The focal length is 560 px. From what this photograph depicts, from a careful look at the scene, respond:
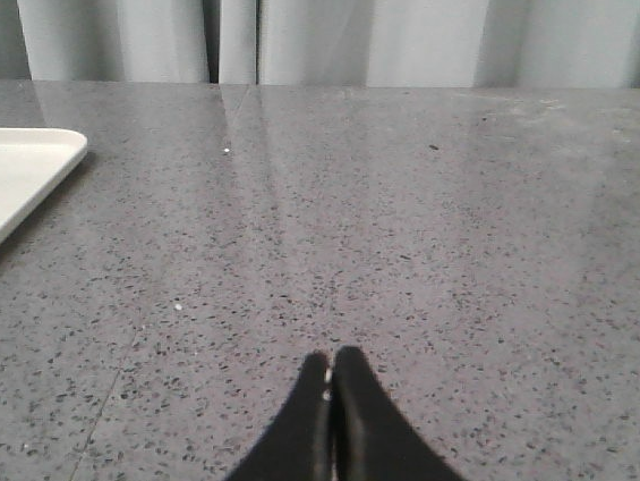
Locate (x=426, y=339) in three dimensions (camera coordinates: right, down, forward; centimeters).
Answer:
(4.6, 4.2, 23.8)

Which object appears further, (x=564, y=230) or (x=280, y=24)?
(x=280, y=24)

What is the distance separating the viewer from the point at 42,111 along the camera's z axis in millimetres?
504

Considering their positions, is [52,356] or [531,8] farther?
[531,8]

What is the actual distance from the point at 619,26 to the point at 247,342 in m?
0.566

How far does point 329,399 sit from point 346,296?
17.5 centimetres

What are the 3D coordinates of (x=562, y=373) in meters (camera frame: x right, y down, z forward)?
(0.096, 0.053, 0.221)

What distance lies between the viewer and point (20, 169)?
1.247 ft

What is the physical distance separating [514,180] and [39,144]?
0.343 m

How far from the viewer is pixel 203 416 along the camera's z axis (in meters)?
0.201

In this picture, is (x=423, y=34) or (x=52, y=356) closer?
(x=52, y=356)

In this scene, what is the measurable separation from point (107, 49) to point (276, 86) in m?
0.196

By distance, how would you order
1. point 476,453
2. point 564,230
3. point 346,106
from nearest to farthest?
point 476,453 → point 564,230 → point 346,106

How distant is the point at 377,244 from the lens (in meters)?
0.308

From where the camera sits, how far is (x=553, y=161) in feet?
1.369

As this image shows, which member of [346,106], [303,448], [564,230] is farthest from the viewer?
[346,106]

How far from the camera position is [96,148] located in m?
0.430

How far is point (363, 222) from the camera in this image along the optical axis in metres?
0.330

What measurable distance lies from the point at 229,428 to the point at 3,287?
0.145 m

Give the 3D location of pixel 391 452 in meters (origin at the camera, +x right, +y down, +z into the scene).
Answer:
(0.010, 0.028, 0.075)

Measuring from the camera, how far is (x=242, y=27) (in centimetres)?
57.6

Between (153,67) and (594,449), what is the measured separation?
559 millimetres

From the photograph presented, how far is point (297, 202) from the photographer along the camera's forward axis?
1.155ft
